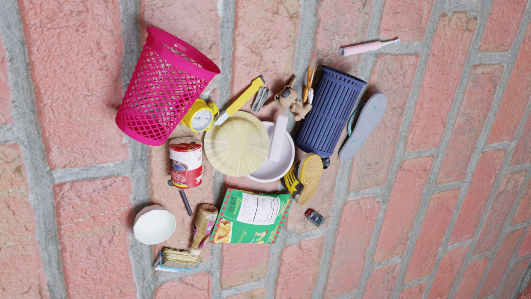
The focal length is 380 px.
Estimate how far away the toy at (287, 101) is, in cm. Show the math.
Endpoints: (295, 76), (263, 108)
True size ≈ 12.8 cm
Size in pixels = √((295 - 263)² + (108 - 76)²) = 45 px
Distance from the camera = focal length × true size / size in pixels = 380 × 12.8 / 45 = 108.1 cm
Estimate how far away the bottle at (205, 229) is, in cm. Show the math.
Endpoints: (210, 203), (194, 255)
True size ≈ 16.6 cm
Size in pixels = √((210 - 194)² + (255 - 203)²) = 54 px
Distance from the camera = focal length × true size / size in pixels = 380 × 16.6 / 54 = 116.8 cm
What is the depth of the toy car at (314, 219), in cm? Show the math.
Endpoints: (306, 211), (322, 223)
True size ≈ 7.5 cm
Size in pixels = √((322 - 306)² + (223 - 211)²) = 20 px
Distance from the camera = focal length × true size / size in pixels = 380 × 7.5 / 20 = 142.5 cm
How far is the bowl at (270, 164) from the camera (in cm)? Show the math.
Endpoints: (282, 116), (264, 182)
True size ≈ 20.4 cm
Size in pixels = √((282 - 264)² + (182 - 116)²) = 68 px
Distance from the camera = focal length × true size / size in pixels = 380 × 20.4 / 68 = 114.0 cm
